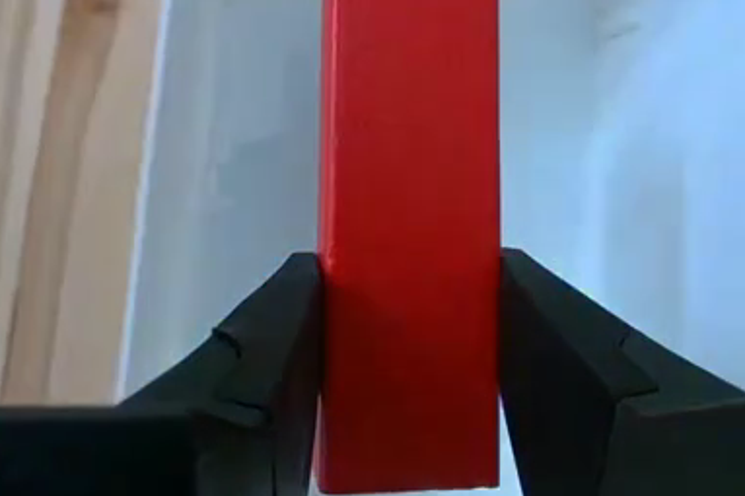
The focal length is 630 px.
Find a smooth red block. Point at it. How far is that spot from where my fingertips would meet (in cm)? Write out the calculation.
Where the fingertips would meet: at (406, 287), depth: about 11.0 cm
Smooth red block: at (411, 28), depth: about 9.9 cm
Forward = object depth - fingertip depth = 9.9 - 11.0 = -1.1 cm
Right of the fingertips: about 0.0 cm
Down from the fingertips: about -4.3 cm
Distance = sqrt(forward^2 + right^2 + down^2) = sqrt((-1.1)^2 + 0.0^2 + (-4.3)^2) = 4.4 cm
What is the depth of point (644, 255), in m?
0.21
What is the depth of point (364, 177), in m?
0.10
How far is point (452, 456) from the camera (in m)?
0.09
